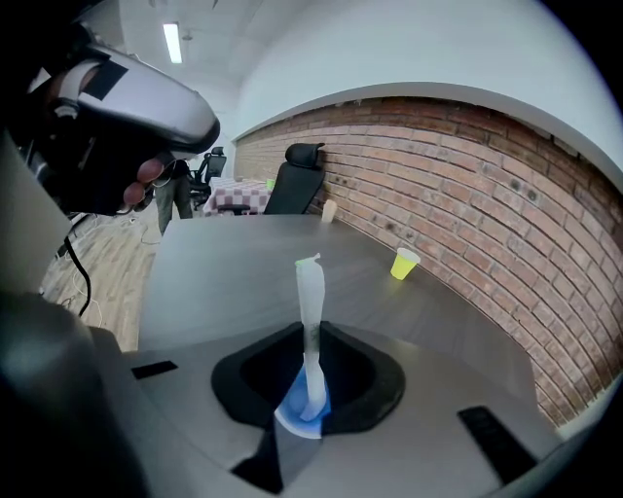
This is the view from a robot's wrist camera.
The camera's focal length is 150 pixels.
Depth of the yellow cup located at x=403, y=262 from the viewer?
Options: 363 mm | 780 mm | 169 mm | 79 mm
363 mm
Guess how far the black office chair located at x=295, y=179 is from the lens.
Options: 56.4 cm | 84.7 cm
84.7 cm
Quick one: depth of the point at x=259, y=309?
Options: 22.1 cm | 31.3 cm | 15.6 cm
22.1 cm
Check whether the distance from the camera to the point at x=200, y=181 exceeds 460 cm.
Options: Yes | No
No
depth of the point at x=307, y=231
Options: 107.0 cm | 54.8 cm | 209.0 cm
54.8 cm
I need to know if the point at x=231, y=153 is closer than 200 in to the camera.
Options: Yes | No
Yes
